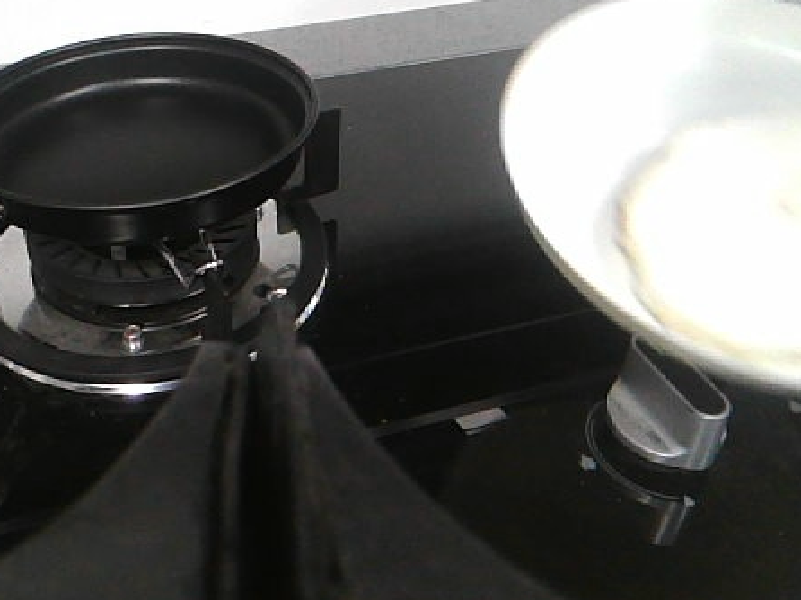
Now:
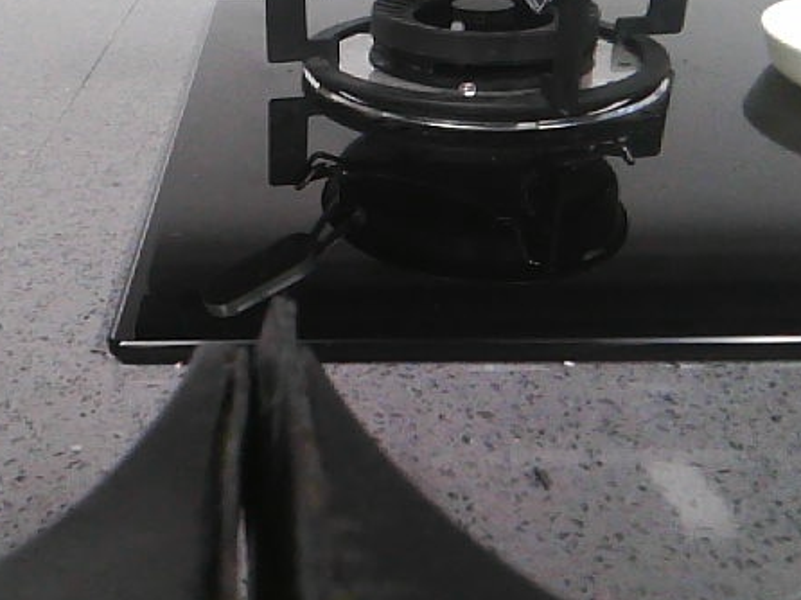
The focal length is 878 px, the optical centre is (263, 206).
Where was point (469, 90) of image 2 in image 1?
[135, 339]
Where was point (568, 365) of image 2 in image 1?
out of view
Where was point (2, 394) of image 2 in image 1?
out of view
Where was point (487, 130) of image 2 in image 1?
[158, 391]
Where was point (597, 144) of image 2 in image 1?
hidden
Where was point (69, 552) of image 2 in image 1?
on the gripper
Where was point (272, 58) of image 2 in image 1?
out of view
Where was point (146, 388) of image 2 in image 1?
out of view
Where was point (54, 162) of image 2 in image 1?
out of view
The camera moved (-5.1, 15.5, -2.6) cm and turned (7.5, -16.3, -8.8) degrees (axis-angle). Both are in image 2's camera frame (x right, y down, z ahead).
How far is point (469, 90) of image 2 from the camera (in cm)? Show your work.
Match in image 1: (135, 339)
Lens distortion: small
Without the rotation = (135, 339) rotated by (-7.5, 16.3, 8.8) degrees = (357, 457)
Shift in y = 457 - 90 = 367 px
Pixels from centre = 457 - 206 = 251 px
Depth = (focal length * move down - pixels from centre * move ahead) / shift = (878 * 15.5 - 251 * (-2.6)) / 367 = (13609 - (-652.6)) / 367 = 14261.6 / 367 = 38.9 cm
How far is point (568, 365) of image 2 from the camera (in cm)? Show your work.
Match in image 1: out of view, so can't triangulate
Depth ~ 24.0 cm
